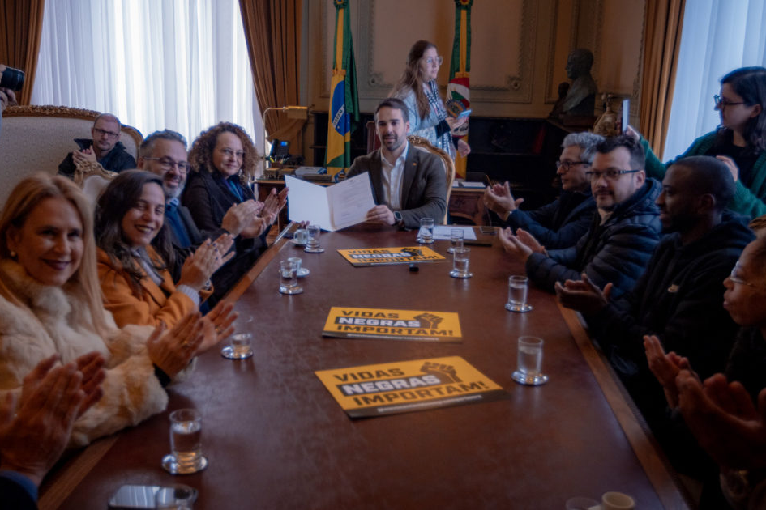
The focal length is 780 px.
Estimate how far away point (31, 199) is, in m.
1.822
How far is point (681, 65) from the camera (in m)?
4.552
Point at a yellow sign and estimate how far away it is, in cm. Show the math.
Pixel: (408, 387)
Edges: (327, 388), (500, 387)
Size in the image = sqrt((500 - 327)^2 + (388 - 387)^2) = 173 px
Real size ≈ 39.8 cm
Depth = focal length * real size / size in the image = 780 * 39.8 / 173 = 179.4 cm
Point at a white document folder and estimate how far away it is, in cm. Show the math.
Pixel: (330, 202)
Edges: (288, 203), (374, 201)
Size in the image = sqrt((374 - 288)^2 + (203 - 201)^2) = 86 px
Real size ≈ 41.0 cm
Depth = focal length * real size / size in the image = 780 * 41.0 / 86 = 371.9 cm
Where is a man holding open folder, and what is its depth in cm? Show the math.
Pixel: (401, 173)
Edges: (383, 100), (416, 227)
Size in the image = sqrt((416 - 383)^2 + (227 - 100)^2) = 131 px
Real size ≈ 69.8 cm
Depth = focal length * real size / size in the image = 780 * 69.8 / 131 = 415.6 cm
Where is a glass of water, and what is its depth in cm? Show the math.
Pixel: (185, 443)
Edges: (183, 474), (186, 409)
Size in the image = sqrt((186 - 183)^2 + (474 - 409)^2) = 65 px
Real size ≈ 12.3 cm
Depth = focal length * real size / size in the image = 780 * 12.3 / 65 = 147.6 cm
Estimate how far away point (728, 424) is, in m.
1.546
